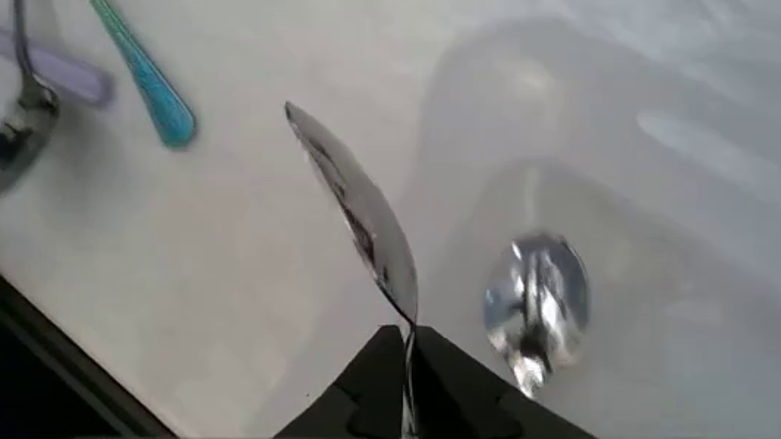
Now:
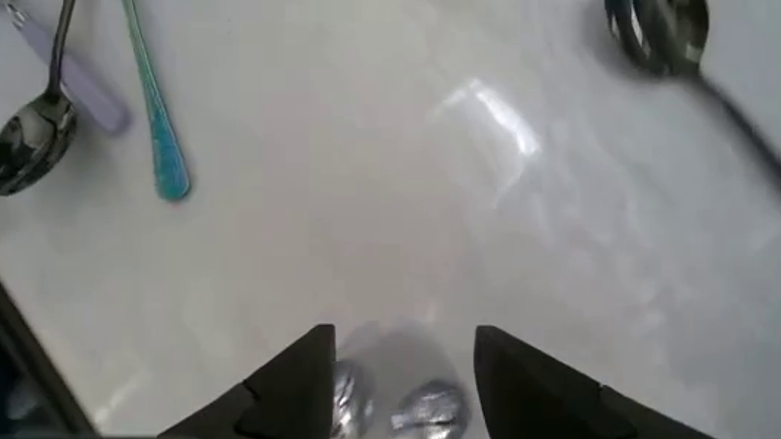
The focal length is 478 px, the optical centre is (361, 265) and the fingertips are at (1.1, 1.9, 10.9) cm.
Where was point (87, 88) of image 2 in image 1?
[58, 67]
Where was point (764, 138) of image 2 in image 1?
out of view
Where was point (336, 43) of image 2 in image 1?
out of view
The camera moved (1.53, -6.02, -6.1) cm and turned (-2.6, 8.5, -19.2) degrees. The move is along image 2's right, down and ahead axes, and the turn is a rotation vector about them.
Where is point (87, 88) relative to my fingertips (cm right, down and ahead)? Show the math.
Same point in image 1: (58, 67)
Lens distortion: small
Corrected for the turn = (58, 67) rotated by (2.6, -8.5, 19.2) degrees = (40, -95)
Shift in y = -95 - 88 = -183 px
Pixels from centre = -95 - 265 = -360 px
Depth = (focal length * move down - pixels from centre * move ahead) / shift = (478 * (-6.02) - (-360) * (-6.1)) / (-183) = (-2877.56 - 2196) / (-183) = -5073.56 / (-183) = 27.7 cm
Right of the camera ~ -16.1 cm
Down from the camera ~ -10.5 cm
From the fingertips = (right, down, depth) - fingertips = (-16.1, -10.5, 27.7) - (1.1, 1.9, 10.9) = (-17.2, -12.4, 16.8) cm
Between the fingers? no
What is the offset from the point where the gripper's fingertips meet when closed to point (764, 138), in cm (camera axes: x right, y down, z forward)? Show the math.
Same point in image 1: out of view, so can't triangulate
Depth ~ 21.9 cm
Right of the camera ~ 18.7 cm
Down from the camera ~ -5.9 cm
From the fingertips = (right, down, depth) - fingertips = (18.7, -5.9, 21.9) - (1.1, 1.9, 10.9) = (17.6, -7.8, 11.0) cm
Between the fingers? no
